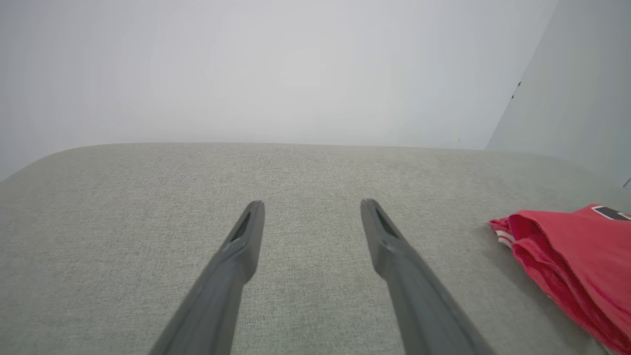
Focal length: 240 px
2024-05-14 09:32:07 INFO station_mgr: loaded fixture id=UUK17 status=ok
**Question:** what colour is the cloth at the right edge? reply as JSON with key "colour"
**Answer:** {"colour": "red"}

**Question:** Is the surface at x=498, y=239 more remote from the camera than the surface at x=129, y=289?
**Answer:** Yep

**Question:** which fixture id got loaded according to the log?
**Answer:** The loaded fixture id is UUK17.

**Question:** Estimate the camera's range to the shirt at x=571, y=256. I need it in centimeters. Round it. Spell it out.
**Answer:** Nineteen centimetres

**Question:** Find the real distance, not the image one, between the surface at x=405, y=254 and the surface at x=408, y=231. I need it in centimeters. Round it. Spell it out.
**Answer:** Twenty centimetres

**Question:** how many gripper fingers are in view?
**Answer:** two fingers

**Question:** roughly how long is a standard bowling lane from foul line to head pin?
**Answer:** It's about 18.3 metres (60 feet) from the foul line to the head pin.

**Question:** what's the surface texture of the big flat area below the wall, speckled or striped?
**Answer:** speckled

